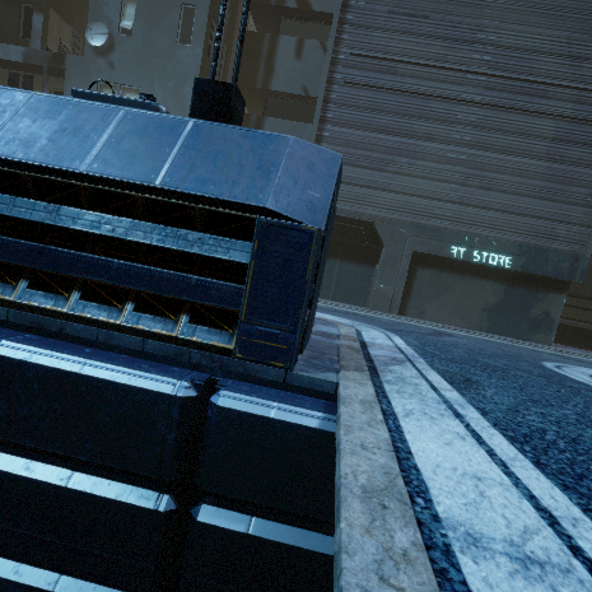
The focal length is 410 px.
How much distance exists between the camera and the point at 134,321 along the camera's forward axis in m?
3.45

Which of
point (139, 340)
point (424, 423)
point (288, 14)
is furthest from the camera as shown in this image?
point (288, 14)

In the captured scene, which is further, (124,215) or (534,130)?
(534,130)

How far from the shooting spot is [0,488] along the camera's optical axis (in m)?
3.14

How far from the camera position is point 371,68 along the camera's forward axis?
1356 centimetres

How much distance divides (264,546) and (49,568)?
1.95 metres

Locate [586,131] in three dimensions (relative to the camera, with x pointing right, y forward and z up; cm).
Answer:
(878, 1295, 488)

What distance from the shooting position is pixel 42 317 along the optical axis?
351 centimetres

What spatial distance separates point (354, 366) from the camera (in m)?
3.94

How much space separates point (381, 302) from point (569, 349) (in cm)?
668

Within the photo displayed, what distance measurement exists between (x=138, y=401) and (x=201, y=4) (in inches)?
665

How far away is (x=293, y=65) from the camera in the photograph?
16785 millimetres

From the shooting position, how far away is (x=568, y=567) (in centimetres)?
132

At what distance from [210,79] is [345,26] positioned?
10019 mm

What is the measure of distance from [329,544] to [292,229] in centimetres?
244

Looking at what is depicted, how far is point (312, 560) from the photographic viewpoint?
2.89 m

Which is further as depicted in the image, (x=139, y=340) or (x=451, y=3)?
(x=451, y=3)

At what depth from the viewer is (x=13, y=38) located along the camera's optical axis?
17954mm

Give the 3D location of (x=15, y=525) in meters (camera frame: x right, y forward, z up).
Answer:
(-2.29, 3.14, -1.88)

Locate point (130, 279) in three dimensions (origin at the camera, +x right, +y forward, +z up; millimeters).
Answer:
(-1388, 3432, 121)

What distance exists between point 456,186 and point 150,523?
13.2 m

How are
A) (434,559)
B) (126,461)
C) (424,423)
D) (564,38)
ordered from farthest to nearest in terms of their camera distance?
(564,38) > (126,461) > (424,423) > (434,559)

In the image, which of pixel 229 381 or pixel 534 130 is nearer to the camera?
pixel 229 381
